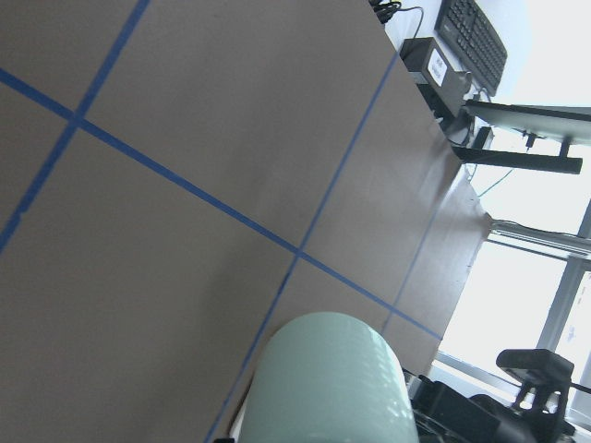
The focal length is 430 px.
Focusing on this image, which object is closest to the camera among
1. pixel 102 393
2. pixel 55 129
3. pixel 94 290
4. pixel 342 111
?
pixel 55 129

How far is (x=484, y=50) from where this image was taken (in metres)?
1.20

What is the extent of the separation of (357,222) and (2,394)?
0.58 m

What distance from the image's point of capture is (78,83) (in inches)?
16.08

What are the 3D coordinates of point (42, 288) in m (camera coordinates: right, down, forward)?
(-0.254, 0.065, 0.428)

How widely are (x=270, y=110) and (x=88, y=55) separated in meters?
0.24

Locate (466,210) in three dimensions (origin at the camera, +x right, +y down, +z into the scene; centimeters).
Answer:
(46.3, -3.4, 116.0)

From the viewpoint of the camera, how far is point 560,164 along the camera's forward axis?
1.03 m

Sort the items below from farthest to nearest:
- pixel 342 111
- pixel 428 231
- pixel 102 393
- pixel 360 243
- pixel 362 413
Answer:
pixel 428 231 → pixel 360 243 → pixel 342 111 → pixel 102 393 → pixel 362 413

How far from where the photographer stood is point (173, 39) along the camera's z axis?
46.4 cm

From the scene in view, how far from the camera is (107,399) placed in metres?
0.51

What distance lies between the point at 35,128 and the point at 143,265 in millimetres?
186

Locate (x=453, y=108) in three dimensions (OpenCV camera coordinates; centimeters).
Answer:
(39.0, -28.3, 105.5)

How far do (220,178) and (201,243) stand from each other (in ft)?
0.29

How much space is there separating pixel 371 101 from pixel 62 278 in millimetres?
547

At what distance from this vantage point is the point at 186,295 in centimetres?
55.9

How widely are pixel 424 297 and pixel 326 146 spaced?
0.59 m

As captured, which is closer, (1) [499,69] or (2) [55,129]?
(2) [55,129]

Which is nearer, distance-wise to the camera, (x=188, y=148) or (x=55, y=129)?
(x=55, y=129)

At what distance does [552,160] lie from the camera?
1.04 m

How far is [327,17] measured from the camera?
0.62m

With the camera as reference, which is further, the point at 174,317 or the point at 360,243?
the point at 360,243

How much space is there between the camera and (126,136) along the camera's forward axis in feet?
1.49
